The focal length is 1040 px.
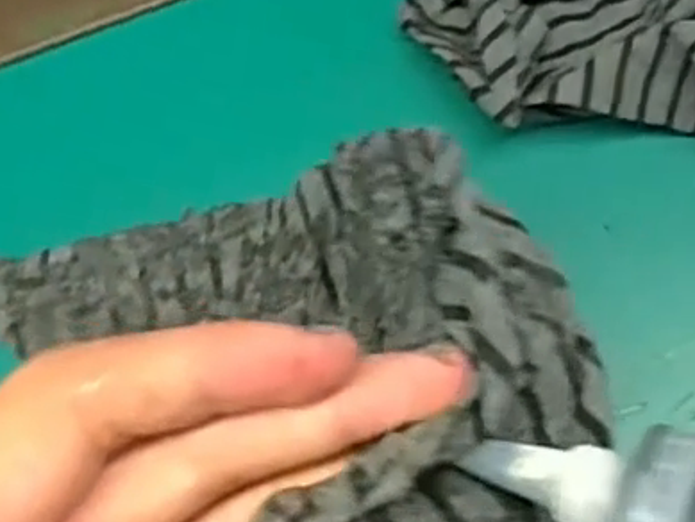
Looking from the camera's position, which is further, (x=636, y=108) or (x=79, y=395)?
(x=636, y=108)

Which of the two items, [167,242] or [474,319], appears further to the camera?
[167,242]

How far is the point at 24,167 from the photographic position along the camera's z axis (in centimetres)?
38.4

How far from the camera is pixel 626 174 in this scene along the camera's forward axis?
348 millimetres

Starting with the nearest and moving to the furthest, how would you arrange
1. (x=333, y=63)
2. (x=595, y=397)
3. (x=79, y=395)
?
1. (x=79, y=395)
2. (x=595, y=397)
3. (x=333, y=63)

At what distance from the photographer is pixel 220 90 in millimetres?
387

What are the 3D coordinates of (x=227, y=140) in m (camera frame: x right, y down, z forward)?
(-0.042, -0.043, 0.386)

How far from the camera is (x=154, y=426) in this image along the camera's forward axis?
6.82 inches

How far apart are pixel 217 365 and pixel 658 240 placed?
0.710 feet

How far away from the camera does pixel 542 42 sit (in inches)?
13.90

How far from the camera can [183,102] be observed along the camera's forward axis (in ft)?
1.273

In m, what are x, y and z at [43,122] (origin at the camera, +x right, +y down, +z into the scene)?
(-0.104, -0.049, 0.386)

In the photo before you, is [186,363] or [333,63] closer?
[186,363]

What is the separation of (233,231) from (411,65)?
8.9cm

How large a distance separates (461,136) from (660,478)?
0.213 metres

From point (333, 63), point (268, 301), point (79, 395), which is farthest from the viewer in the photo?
point (333, 63)

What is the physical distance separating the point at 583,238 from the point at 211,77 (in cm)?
14.6

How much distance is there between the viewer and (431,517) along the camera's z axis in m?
0.205

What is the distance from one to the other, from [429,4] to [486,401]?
216mm

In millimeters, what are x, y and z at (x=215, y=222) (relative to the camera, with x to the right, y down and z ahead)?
(-41, -12, 344)

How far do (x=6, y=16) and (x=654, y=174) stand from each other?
9.37 inches

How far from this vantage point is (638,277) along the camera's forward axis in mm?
349

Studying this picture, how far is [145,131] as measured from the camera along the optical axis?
0.388 meters
